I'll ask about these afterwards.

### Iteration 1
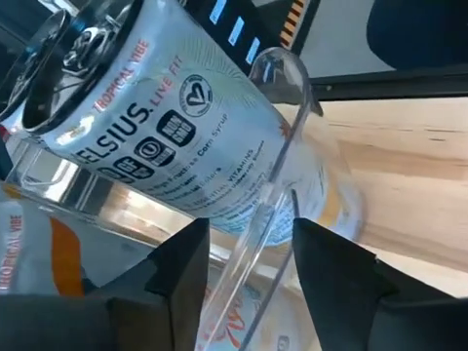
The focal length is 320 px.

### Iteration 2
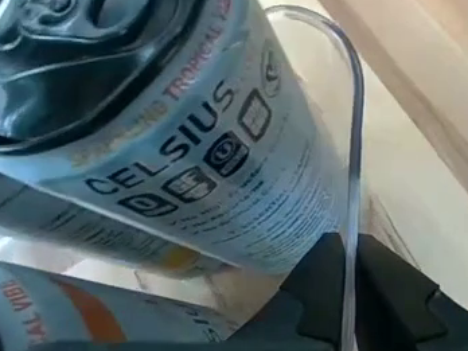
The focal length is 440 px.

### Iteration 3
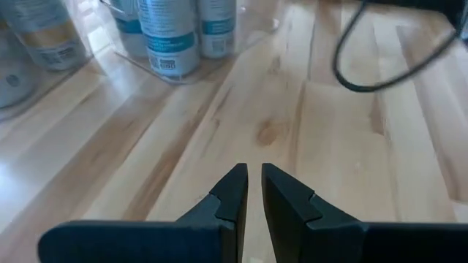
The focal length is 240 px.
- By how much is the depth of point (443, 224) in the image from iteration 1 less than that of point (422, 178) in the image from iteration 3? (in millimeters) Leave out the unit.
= 44
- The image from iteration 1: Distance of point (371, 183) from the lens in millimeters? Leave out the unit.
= 184
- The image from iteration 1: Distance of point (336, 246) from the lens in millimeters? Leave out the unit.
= 82
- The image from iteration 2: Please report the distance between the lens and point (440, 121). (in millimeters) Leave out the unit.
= 173
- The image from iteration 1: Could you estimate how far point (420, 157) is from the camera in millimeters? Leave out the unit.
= 174
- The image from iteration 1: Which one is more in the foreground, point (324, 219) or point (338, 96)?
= point (324, 219)
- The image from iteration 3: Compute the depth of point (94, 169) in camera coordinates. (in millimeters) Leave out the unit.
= 193
